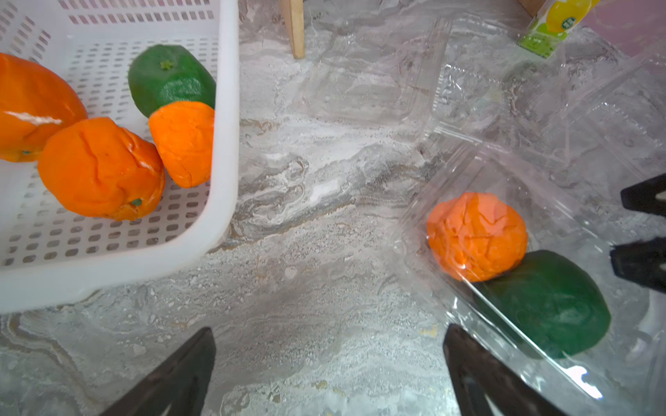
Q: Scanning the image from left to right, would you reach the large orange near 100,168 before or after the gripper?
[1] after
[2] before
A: 2
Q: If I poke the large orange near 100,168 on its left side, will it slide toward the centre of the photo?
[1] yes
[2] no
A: 1
